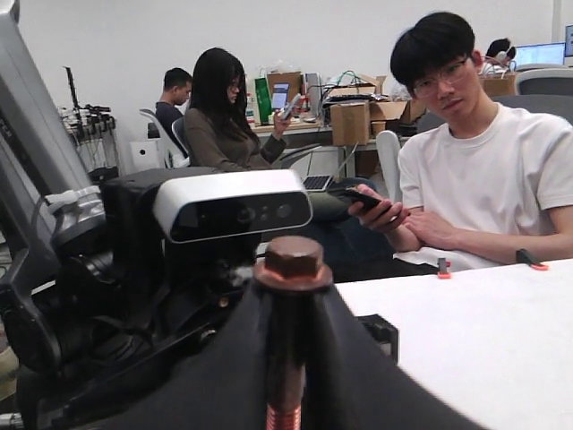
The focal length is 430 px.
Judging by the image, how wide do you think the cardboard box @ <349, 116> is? 0.17 meters
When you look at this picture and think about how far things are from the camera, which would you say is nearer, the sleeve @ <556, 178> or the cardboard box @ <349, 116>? the sleeve
